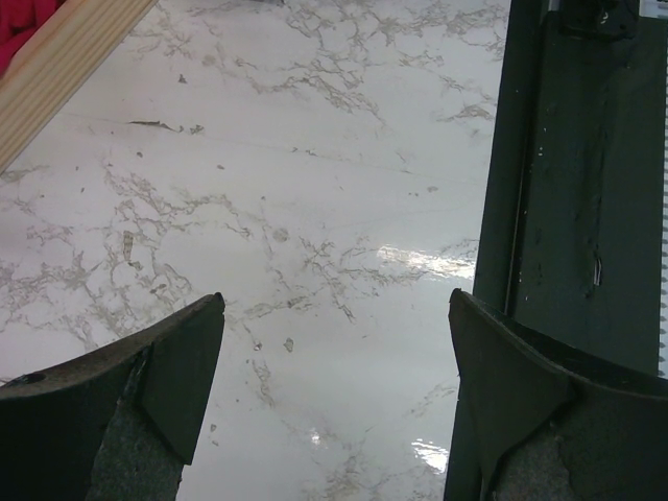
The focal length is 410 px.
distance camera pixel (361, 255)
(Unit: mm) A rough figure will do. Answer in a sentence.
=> Pixel (361, 255) is at a depth of 348mm.
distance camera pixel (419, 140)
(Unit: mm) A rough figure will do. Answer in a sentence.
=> Pixel (419, 140) is at a depth of 372mm.
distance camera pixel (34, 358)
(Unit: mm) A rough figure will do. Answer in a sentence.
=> Pixel (34, 358) is at a depth of 334mm.
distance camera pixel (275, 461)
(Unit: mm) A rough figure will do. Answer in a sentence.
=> Pixel (275, 461) is at a depth of 311mm.
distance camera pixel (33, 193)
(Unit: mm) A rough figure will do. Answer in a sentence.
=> Pixel (33, 193) is at a depth of 369mm.
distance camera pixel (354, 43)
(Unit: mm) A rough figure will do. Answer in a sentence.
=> Pixel (354, 43) is at a depth of 398mm.
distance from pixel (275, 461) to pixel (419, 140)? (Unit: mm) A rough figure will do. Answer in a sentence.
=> distance from pixel (275, 461) to pixel (419, 140) is roughly 295mm
